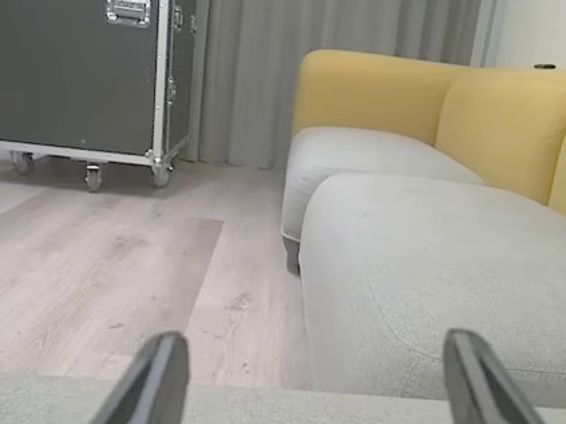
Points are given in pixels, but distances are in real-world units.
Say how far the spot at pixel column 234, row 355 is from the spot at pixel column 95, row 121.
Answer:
155.2 cm or so.
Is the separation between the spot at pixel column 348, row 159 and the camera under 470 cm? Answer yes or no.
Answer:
yes
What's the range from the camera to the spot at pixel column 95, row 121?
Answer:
Approximately 261.4 cm.
